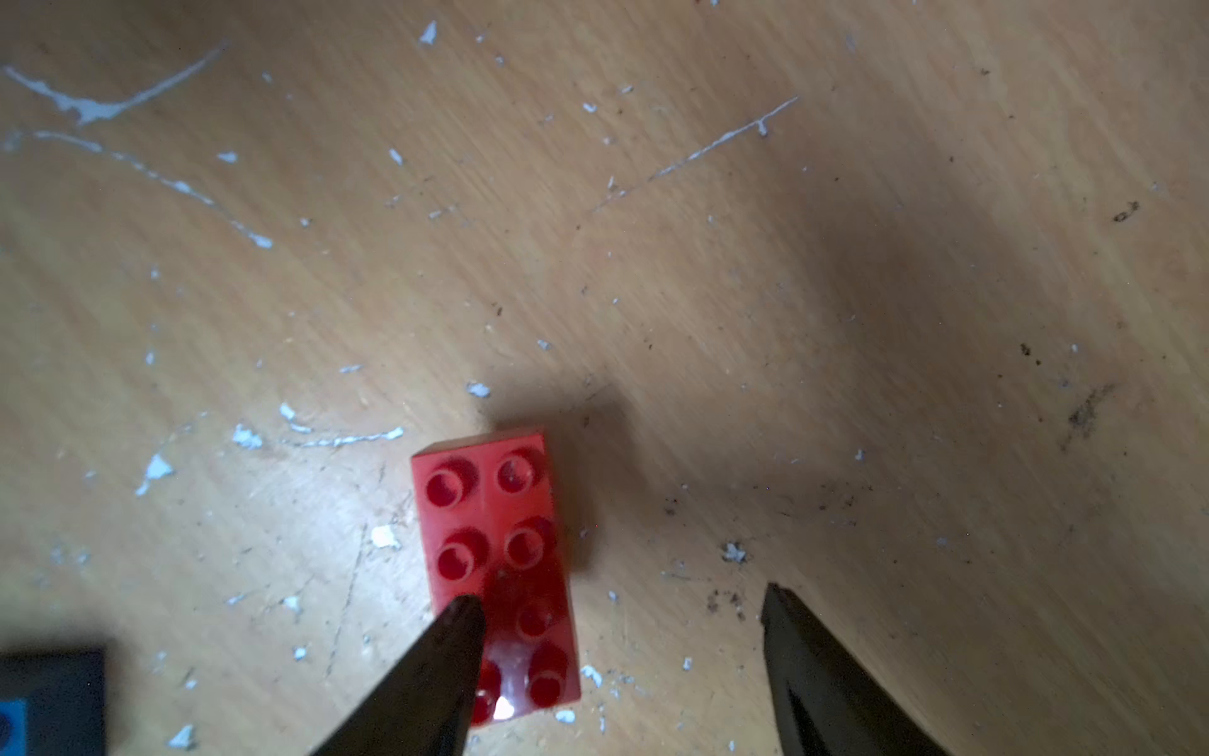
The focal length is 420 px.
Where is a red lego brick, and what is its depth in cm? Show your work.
Location: (485, 494)
Opposite edges: (430, 588), (562, 567)
Apparent span = √((562 − 430)² + (588 − 567)²) = 134 px
Actual span ≈ 3.1 cm
Depth = focal length × actual span ÷ apparent span = 420 × 3.1 ÷ 134 = 9.7 cm
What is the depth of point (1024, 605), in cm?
16.4
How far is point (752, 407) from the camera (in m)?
0.15
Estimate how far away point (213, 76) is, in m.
0.12
